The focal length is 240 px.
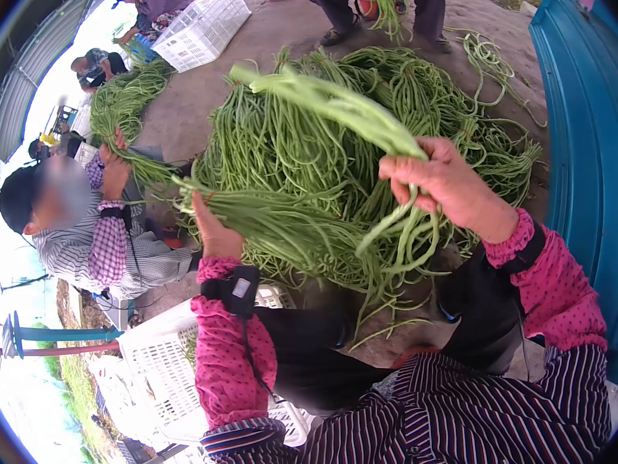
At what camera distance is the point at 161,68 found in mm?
1234

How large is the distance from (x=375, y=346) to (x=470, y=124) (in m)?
0.730

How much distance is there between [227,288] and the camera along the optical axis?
288mm

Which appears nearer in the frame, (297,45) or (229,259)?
(229,259)

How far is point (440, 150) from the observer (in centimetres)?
19.0

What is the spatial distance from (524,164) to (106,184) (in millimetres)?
1233

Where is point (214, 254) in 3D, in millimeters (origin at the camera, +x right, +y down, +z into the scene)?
(-136, 33, 323)

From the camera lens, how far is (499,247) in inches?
7.39

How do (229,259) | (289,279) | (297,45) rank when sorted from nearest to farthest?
(229,259), (289,279), (297,45)

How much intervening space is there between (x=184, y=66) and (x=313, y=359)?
1.708 m

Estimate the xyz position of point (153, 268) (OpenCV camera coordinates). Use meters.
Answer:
(-0.424, 0.102, 0.545)

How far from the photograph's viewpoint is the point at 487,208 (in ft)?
0.570

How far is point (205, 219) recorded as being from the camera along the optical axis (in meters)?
0.347

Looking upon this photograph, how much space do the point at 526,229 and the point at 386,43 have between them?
1085 mm

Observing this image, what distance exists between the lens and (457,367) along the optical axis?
1.012 feet

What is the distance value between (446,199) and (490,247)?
0.088 m

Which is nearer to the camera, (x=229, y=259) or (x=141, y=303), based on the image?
(x=229, y=259)

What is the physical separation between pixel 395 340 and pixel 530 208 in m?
0.630

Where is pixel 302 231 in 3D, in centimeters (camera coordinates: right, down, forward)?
(-1.1, -0.2, 39.4)

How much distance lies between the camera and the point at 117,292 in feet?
2.055

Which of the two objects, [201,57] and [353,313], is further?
[201,57]

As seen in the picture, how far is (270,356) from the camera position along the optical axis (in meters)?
0.297

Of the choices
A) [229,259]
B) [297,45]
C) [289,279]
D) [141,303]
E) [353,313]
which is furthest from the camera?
[141,303]
